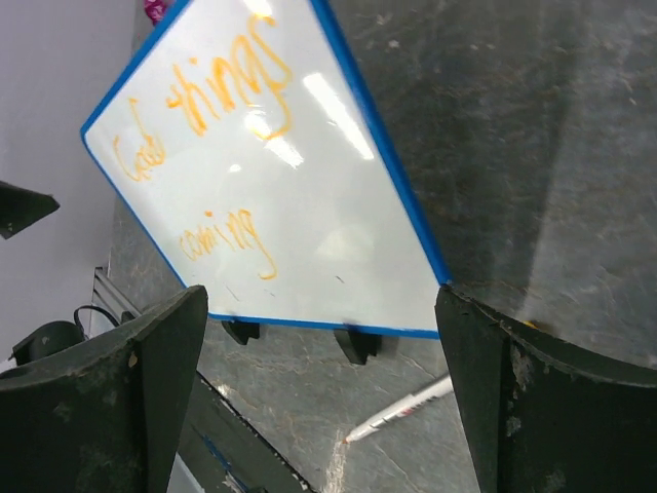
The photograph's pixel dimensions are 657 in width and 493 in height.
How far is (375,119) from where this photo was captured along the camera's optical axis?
167mm

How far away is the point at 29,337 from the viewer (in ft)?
1.695

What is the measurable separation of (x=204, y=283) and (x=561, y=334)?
0.953 ft

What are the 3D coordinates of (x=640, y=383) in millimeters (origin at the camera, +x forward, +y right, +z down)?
(62, 49, 21)

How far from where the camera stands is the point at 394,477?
0.272 m

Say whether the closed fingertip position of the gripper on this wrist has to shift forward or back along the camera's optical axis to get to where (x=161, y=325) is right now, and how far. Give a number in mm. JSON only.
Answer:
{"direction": "back", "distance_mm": 41}

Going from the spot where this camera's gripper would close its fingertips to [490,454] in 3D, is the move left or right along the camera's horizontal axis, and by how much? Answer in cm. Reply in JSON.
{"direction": "right", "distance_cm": 4.5}

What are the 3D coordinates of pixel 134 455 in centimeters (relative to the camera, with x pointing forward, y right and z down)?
(9.3, -4.5, 4.9)

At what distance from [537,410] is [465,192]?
0.178 meters

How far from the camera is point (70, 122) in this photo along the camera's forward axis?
718 millimetres

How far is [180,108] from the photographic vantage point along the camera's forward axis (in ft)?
0.791

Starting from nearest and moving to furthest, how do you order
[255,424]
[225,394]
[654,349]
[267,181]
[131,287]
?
[654,349]
[267,181]
[255,424]
[225,394]
[131,287]

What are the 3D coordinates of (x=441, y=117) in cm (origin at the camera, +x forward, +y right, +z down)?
(25.3, 7.3, -8.2)

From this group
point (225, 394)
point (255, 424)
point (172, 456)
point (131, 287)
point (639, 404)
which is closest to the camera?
point (639, 404)

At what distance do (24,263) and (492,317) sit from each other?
2.821 feet

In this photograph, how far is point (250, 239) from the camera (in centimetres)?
27.9

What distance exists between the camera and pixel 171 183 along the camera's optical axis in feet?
0.989

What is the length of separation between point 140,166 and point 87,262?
1.937 feet

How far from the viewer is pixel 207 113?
0.228 meters

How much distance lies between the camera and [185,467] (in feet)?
1.606

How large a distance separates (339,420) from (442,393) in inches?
4.08

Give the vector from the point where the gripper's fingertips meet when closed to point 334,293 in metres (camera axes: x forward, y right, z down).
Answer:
(0.106, 0.007, 0.011)

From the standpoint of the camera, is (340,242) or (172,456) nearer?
(172,456)

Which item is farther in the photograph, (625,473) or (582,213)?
(582,213)

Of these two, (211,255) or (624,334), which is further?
(211,255)

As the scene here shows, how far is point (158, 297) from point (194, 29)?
0.454 m

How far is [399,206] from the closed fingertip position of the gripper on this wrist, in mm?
62
